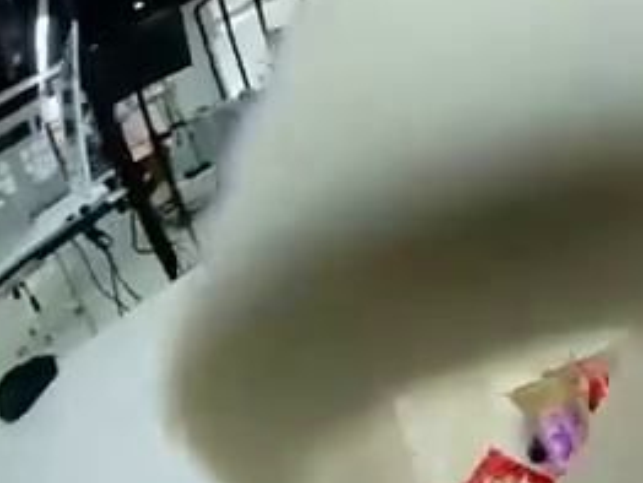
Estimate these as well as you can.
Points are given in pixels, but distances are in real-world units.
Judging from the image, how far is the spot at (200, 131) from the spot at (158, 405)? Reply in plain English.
Looks like 4.58 m.
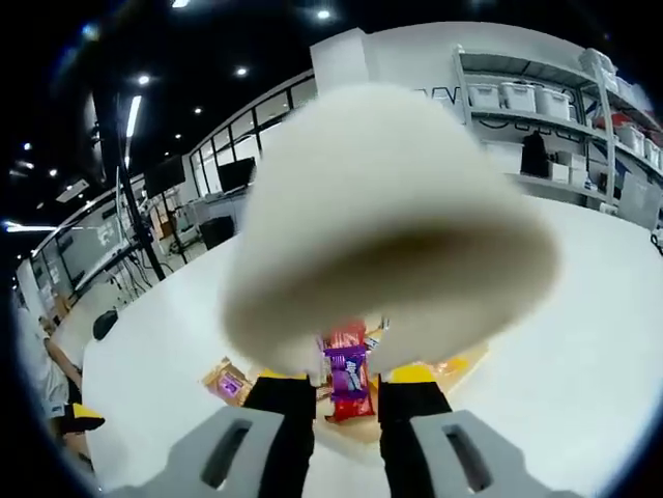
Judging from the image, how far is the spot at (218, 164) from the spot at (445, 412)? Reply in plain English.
Looks like 5.79 m.
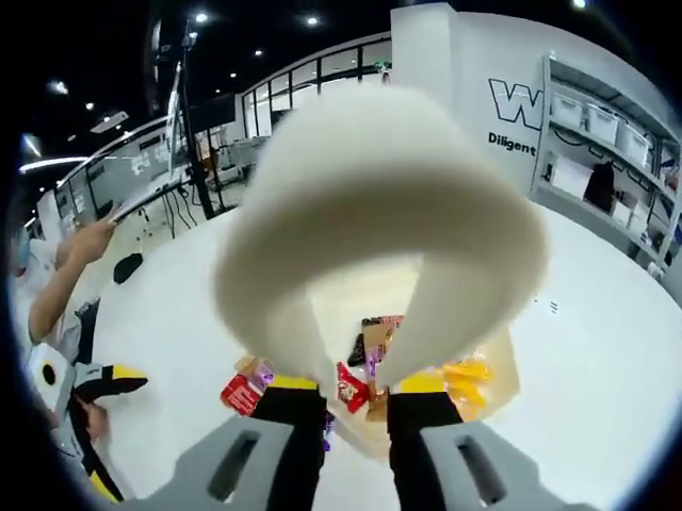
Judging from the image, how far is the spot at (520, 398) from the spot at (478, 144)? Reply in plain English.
Looks like 2.51 m.
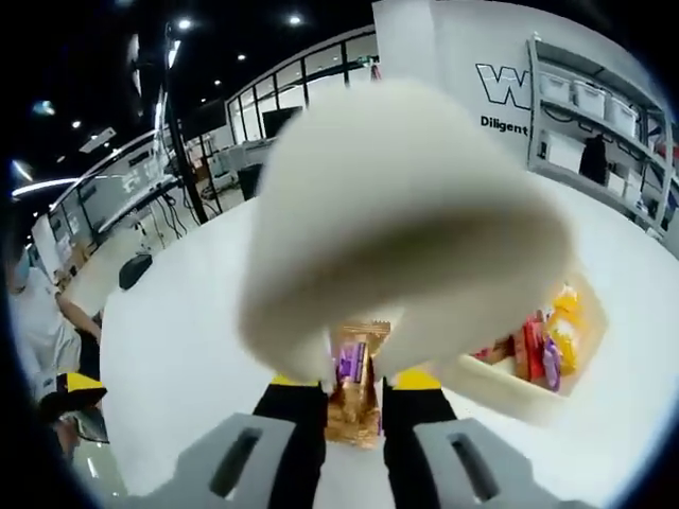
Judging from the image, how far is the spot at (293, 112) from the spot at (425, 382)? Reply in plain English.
Looks like 2.87 m.
